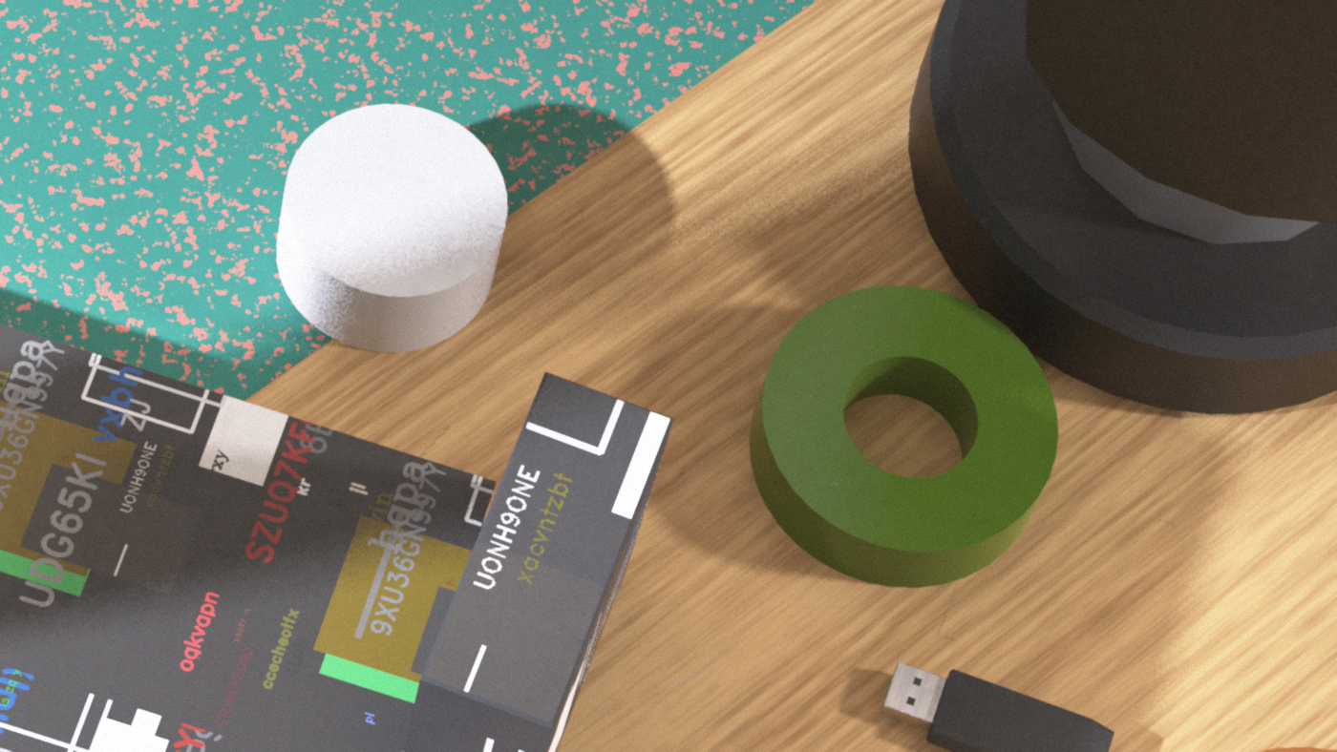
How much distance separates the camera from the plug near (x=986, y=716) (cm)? 107.5 cm from the camera.
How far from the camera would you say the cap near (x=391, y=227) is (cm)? Somewhere near 109.1 cm.
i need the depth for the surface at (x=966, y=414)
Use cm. About 110.8 cm from the camera.
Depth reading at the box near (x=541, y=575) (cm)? I'd say 99.7 cm.
